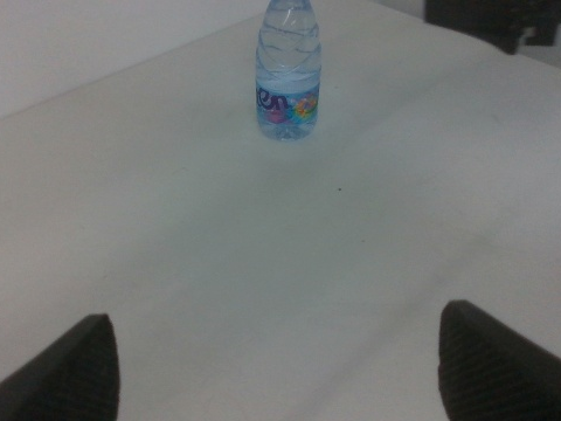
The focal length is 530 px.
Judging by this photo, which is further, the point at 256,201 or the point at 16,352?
the point at 256,201

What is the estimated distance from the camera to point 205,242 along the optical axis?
462mm

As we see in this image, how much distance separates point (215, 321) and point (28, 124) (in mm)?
369

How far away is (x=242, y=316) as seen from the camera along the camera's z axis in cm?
40.2

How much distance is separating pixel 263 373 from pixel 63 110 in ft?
1.409

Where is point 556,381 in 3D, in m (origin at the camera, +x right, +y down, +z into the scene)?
(0.042, 0.026, 0.083)

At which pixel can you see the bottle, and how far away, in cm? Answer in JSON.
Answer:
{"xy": [289, 73], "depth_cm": 50.3}

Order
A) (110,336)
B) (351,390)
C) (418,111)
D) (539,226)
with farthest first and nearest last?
(418,111) > (539,226) > (351,390) > (110,336)

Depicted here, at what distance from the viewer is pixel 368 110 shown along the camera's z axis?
2.022 feet

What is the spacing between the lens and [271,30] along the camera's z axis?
0.507 meters

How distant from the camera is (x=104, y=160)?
1.825ft

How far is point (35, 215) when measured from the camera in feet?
1.617

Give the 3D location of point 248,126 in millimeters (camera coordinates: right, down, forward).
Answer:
(-36, -95, 597)

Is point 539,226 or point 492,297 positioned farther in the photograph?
point 539,226

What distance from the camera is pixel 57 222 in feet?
1.593

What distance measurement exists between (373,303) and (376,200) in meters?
0.121

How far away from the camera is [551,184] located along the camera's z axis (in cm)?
51.5

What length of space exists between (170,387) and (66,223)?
0.675 ft
